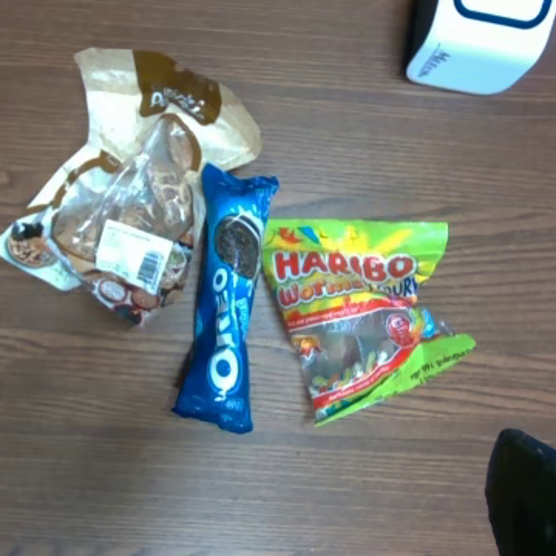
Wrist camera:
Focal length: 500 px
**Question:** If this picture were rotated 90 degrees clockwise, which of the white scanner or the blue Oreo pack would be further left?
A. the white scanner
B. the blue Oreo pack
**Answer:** B. the blue Oreo pack

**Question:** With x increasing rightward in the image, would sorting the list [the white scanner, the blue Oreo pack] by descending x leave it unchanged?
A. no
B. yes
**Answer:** B. yes

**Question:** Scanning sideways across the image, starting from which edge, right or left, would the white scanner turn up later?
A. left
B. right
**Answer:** A. left

